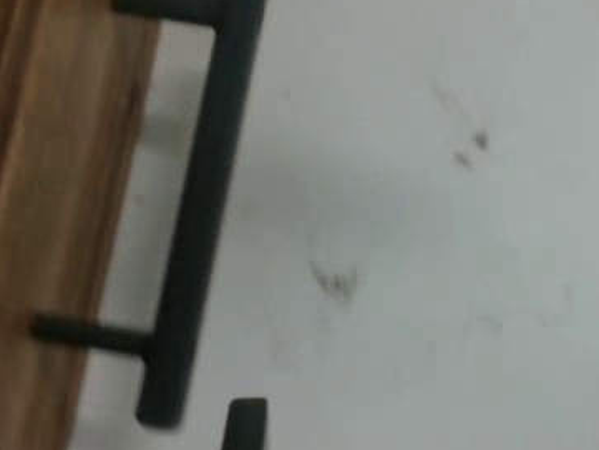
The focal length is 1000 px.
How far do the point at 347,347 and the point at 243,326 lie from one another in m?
0.043

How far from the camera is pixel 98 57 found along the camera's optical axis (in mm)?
367

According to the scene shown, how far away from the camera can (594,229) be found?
41.0 centimetres

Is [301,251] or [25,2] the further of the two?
[301,251]

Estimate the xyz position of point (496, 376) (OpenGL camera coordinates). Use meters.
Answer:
(0.078, -0.060, -0.395)

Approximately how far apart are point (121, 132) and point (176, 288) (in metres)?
0.098

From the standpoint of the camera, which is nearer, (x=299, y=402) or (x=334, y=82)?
(x=299, y=402)

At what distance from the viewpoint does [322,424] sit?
393mm

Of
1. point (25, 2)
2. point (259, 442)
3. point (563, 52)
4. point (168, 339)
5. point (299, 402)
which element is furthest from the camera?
point (563, 52)

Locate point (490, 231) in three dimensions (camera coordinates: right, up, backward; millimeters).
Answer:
(79, -3, -412)

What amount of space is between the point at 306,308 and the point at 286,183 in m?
0.054

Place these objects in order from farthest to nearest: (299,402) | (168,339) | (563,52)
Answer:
1. (563,52)
2. (299,402)
3. (168,339)

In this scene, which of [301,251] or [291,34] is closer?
[301,251]

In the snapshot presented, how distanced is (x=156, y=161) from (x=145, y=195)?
0.016 meters

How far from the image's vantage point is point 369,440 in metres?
0.390

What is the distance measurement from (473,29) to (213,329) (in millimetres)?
172

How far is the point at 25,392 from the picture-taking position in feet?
1.116

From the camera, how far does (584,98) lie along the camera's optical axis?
1.399 feet

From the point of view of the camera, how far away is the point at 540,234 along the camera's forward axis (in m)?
0.410

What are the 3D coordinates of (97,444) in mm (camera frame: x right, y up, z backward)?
(-79, -86, -394)

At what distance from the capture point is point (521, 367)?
15.56 inches

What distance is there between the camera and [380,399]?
1.294ft

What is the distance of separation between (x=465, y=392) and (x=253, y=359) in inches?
3.36
